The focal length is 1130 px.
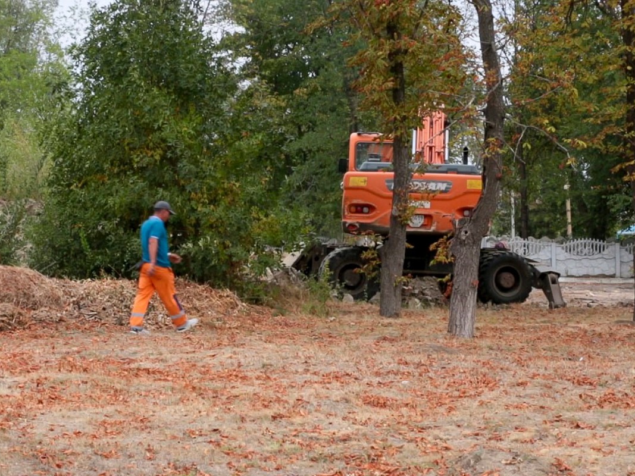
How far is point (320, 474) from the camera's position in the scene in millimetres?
7075

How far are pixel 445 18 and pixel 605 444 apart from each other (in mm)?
9561

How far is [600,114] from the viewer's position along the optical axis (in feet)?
60.5

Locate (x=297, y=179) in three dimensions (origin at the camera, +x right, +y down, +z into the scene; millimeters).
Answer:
(-715, -2051, 39996)

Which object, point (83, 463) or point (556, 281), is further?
point (556, 281)

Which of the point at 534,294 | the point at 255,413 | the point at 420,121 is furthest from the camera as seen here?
the point at 534,294

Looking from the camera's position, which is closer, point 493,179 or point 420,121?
point 493,179

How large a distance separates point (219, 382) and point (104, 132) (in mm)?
8817

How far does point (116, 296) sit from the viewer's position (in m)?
16.5

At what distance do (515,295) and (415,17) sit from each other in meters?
9.08

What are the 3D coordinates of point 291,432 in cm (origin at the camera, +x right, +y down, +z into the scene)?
(-19, 143, 831)

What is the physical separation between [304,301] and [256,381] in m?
9.42

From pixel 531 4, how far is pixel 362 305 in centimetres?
737

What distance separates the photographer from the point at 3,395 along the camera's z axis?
9.37 metres

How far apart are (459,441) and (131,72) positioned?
463 inches

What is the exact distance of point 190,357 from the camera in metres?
12.4

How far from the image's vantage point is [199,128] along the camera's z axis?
18.8 m

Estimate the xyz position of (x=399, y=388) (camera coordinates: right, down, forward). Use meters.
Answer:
(0.75, 1.39, 10.41)

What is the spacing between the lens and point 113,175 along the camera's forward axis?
61.7ft

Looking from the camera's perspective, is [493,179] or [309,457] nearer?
[309,457]

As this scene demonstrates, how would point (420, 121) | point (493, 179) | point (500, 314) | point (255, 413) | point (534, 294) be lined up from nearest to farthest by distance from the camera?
point (255, 413), point (493, 179), point (420, 121), point (500, 314), point (534, 294)

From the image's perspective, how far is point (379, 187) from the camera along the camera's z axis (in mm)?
22259

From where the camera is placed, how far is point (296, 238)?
19.9m
